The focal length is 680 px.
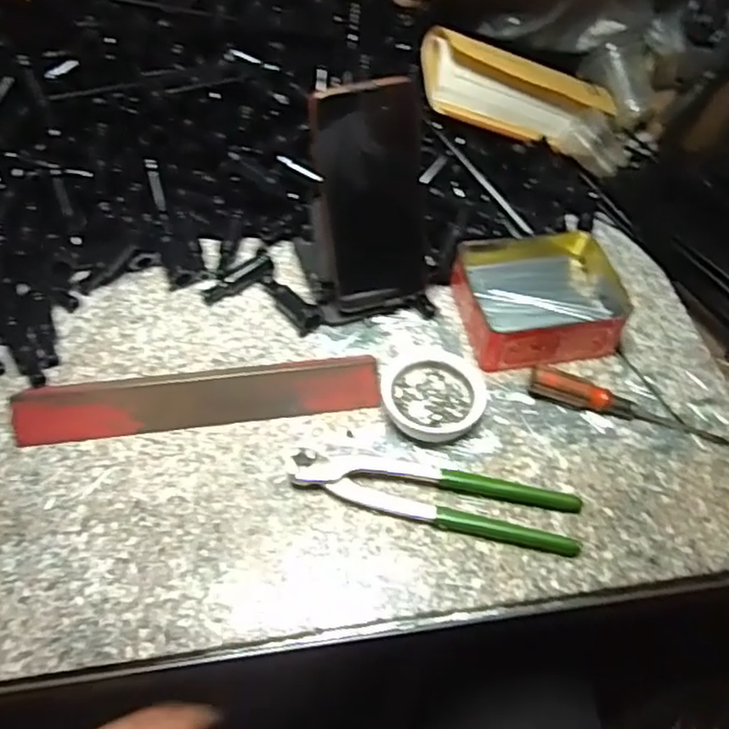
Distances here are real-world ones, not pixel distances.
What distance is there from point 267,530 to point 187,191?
13.06 inches

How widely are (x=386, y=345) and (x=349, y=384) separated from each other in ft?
0.21

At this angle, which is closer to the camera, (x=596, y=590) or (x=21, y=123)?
(x=596, y=590)

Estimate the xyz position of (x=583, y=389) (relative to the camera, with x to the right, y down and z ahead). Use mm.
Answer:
(165, 19, 511)

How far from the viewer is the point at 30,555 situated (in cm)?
44.0

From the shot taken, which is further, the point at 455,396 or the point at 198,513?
the point at 455,396

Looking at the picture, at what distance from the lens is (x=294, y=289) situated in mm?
585

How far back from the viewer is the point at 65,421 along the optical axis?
1.603 ft

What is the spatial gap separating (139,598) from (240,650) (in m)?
0.07

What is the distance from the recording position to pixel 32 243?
0.57 meters

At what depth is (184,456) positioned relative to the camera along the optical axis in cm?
48.6

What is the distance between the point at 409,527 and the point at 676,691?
60.0 centimetres

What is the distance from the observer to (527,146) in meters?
0.65

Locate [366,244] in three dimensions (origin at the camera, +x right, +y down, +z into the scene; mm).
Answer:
(3, -178, 1002)

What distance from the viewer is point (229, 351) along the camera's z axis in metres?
0.55

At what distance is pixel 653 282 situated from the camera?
24.21 inches

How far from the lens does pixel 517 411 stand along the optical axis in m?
0.52

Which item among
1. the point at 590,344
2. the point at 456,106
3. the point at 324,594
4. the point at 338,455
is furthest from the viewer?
the point at 456,106

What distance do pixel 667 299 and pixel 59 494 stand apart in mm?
517

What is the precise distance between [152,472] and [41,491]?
75 mm

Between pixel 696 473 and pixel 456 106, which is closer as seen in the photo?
pixel 696 473

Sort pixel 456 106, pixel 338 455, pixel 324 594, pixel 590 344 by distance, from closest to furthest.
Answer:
pixel 324 594 → pixel 338 455 → pixel 590 344 → pixel 456 106

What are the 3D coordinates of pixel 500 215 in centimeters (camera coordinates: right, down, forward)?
(11.9, -13.1, 59.8)
